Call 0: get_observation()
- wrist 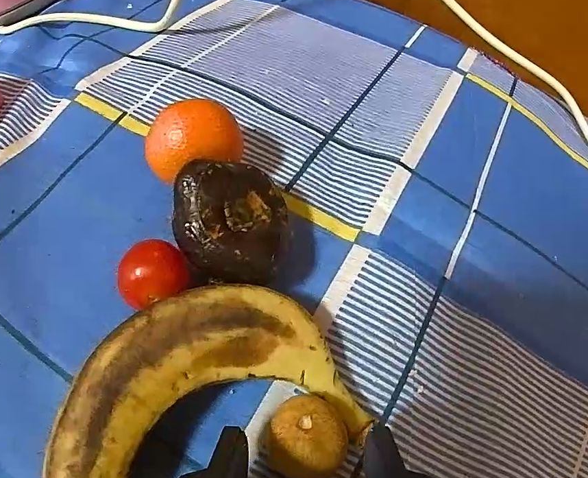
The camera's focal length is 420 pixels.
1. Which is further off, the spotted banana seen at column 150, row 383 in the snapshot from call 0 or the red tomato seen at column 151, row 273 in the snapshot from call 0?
The red tomato.
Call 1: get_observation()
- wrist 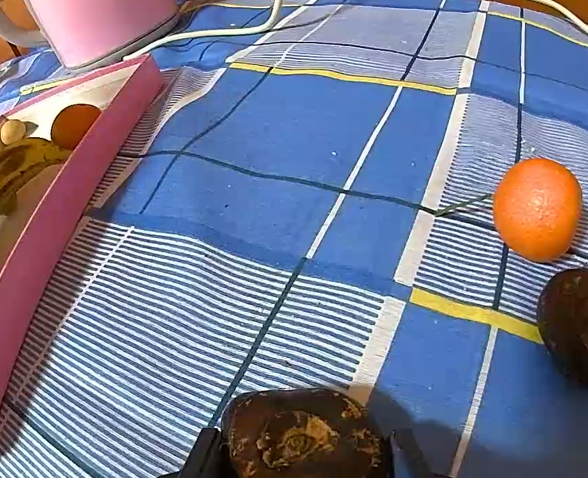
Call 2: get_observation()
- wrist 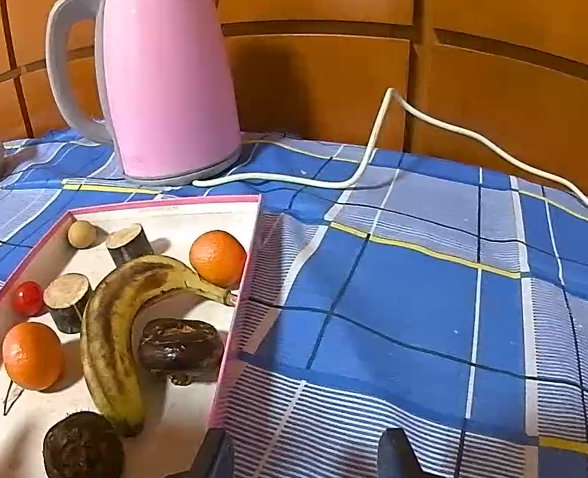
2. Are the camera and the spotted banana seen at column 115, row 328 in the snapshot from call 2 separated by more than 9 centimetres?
Yes.
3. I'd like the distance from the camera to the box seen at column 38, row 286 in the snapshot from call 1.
18.2 centimetres.
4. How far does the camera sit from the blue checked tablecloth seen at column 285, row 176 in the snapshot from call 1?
21.0 centimetres.
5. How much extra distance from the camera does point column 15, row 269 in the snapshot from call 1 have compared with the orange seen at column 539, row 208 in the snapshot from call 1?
3.0 centimetres.
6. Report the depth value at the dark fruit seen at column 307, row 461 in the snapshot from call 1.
9.3 centimetres.
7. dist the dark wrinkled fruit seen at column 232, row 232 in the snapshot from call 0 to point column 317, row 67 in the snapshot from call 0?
14.4 centimetres.
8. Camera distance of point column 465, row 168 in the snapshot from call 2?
47.7 centimetres.
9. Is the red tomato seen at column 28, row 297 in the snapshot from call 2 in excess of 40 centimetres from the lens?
No.
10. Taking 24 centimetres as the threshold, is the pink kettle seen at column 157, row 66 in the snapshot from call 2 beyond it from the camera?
Yes.
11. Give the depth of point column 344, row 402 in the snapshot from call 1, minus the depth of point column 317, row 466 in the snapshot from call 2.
-6.9 centimetres.
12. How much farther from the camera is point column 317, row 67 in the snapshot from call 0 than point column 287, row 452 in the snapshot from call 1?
14.2 centimetres.
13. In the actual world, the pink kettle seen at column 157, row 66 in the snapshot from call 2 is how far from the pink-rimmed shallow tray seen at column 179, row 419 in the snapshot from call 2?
33.2 centimetres.
